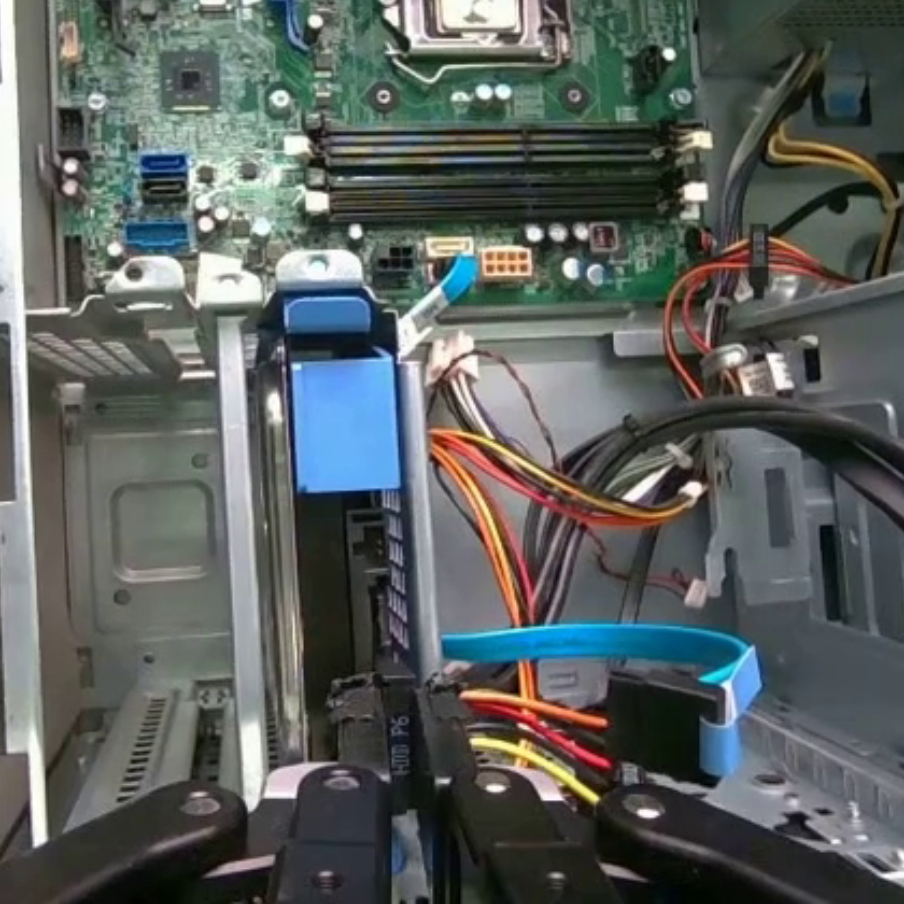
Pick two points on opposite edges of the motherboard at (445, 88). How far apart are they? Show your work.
True span ≈ 24.8 cm
Edges: (57, 88), (691, 88)
Span in the image = 691 − 57 = 634 px
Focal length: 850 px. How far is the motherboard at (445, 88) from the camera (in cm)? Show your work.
Depth = focal length × true span ÷ span in the image = 850 × 24.8 ÷ 634 = 33.2 cm
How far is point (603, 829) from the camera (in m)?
0.102
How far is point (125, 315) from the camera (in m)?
0.187
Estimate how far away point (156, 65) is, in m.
0.317
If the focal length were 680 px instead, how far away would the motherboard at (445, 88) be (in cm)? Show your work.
Depth = focal length × true span ÷ span in the image = 680 × 24.8 ÷ 634 = 26.6 cm
